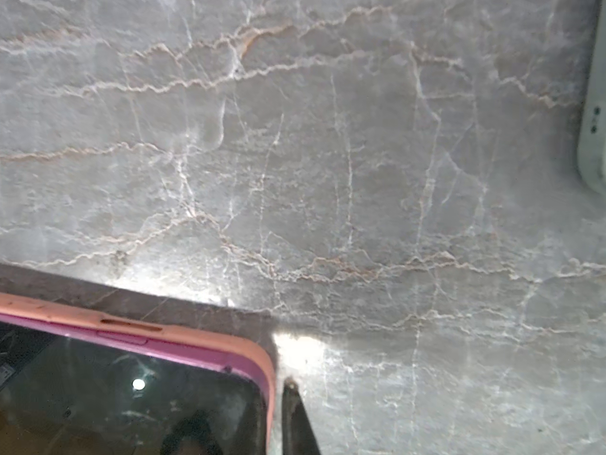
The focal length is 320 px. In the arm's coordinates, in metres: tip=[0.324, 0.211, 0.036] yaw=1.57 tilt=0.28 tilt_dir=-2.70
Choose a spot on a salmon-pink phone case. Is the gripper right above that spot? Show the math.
Salmon-pink phone case: at (217, 352)
Going straight down, the gripper lands at: (276, 360)
Error right in the image ≈ -0.020 m
Error up in the image ≈ 0.007 m
Image right, in the arm's axes = (cos(yaw), sin(yaw)) = (cos(1.57), sin(1.57)) = (0.001, 1.000)
Image up, in the arm's axes = (-sin(yaw), cos(yaw)) = (-1.000, 0.001)
Move = error right × image right + error up × image up = -0.020 × (0.001, 1.000) + 0.007 × (-1.000, 0.001) = (-0.007, -0.020) m
New position = tip + move = (0.324, 0.211) + (-0.007, -0.020) = (0.317, 0.191) m
Length of the move = √((-0.007)² + (-0.020)²) = 0.021 m
Lined up (within 0.02 m)? 0.021 ≥ 0.02, so no
